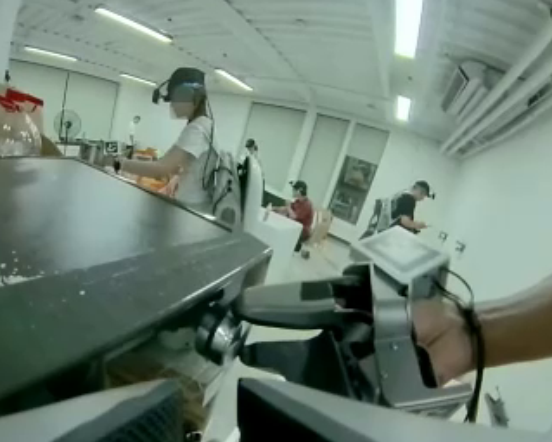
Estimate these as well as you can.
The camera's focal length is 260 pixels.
Q1. Depth estimate for the spot at x=284, y=51, please. Report lengths in feet.
A1. 12.4

Q2. What's the spatial distance between the dial near x=213, y=328 and the spot at x=201, y=56? Report lengths in feet.
A2. 17.4

Q3. What is the true 3D distance from the spot at x=28, y=170 to the spot at x=436, y=174? Report lengths in feet.
A3. 20.8

Q4. What's the camera depth reading for the dial near x=213, y=328? Report lengths in feet.
A4. 0.7

Q5. quick check: the spot at x=201, y=56 or the spot at x=319, y=33 closer to cam?
A5. spot at x=319, y=33

